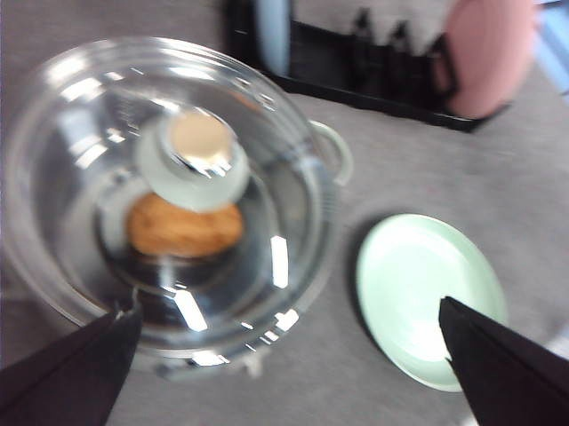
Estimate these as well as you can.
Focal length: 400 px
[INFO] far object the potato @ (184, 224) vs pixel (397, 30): Pixel (397, 30)
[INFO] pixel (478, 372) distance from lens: 9.5 cm
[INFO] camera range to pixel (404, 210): 55.2 cm
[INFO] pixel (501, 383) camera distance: 8.7 cm
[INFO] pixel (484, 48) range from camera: 53.0 cm
